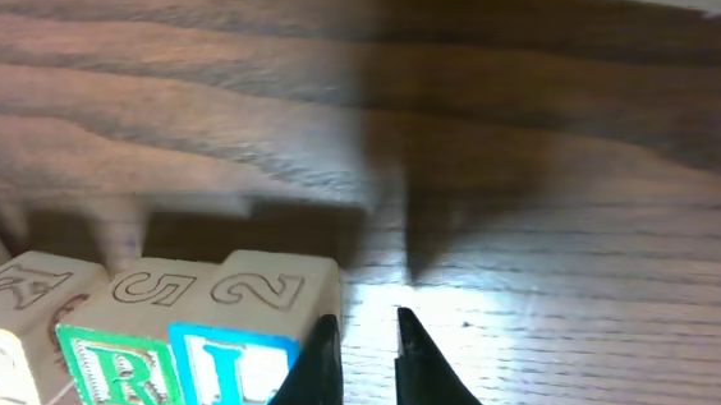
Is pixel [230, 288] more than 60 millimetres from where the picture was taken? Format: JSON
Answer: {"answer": true}
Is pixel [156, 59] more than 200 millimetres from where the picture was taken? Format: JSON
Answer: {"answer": false}
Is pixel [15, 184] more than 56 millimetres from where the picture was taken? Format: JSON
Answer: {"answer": true}
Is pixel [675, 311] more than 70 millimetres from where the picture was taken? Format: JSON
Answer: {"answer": true}
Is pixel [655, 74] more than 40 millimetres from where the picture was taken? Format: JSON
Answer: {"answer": true}
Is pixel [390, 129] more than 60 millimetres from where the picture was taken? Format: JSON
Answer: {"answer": true}
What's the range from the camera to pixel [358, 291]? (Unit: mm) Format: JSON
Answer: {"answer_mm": 111}
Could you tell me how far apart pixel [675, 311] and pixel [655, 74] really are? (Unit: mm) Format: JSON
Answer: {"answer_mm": 55}
